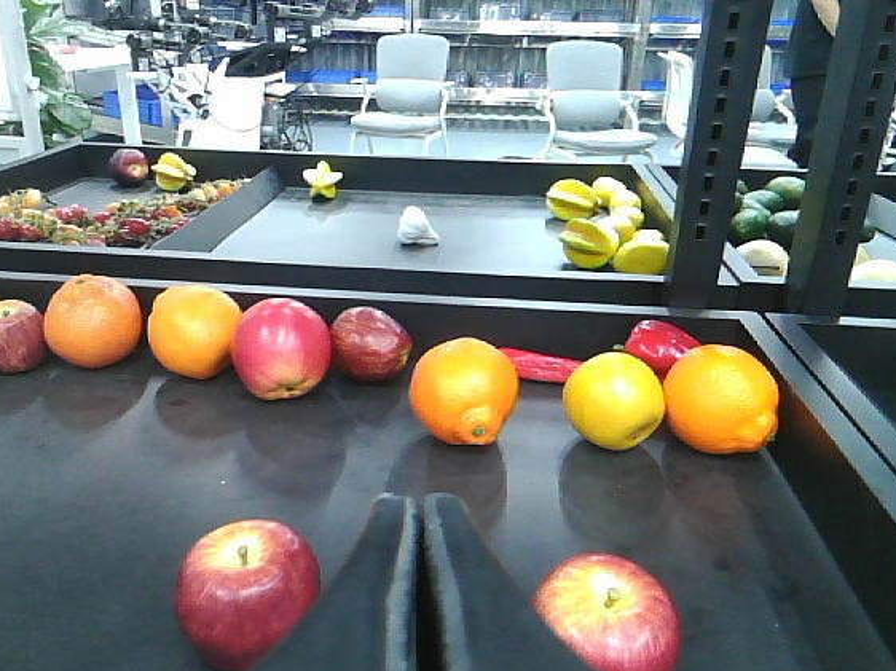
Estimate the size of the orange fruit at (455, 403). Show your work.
True size: about 9.2 cm
Edge pixels: (438, 438), (486, 343)
Size in pixels = sqrt((486 - 438)^2 + (438 - 343)^2) = 106 px
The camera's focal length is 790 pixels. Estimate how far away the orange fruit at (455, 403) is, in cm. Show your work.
Distance from the camera = focal length * true size / size in pixels = 790 * 9.2 / 106 = 68.6 cm
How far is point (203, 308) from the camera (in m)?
0.78
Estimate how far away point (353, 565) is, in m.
0.09
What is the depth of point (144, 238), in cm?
124.5
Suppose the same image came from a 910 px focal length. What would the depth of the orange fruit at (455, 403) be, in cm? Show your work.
Distance from the camera = focal length * true size / size in pixels = 910 * 9.2 / 106 = 79.0 cm
